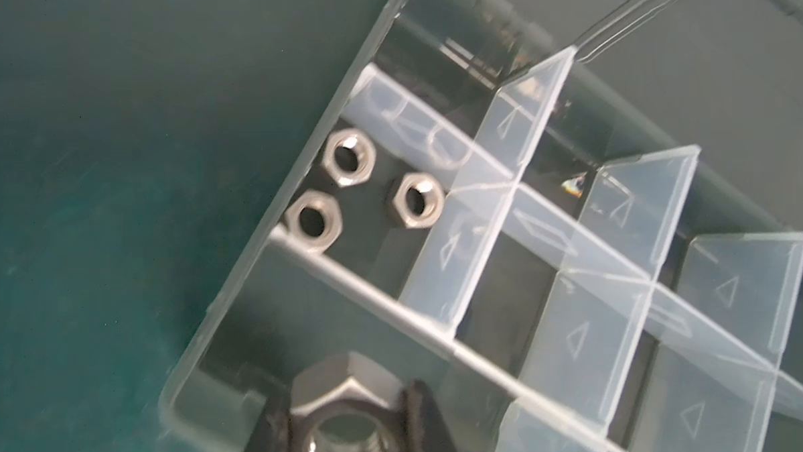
[request] need width of the small silver nut at pixel column 415, row 200
In inches, please. Round it. Say it as you would aloud.
[reply] One inch.
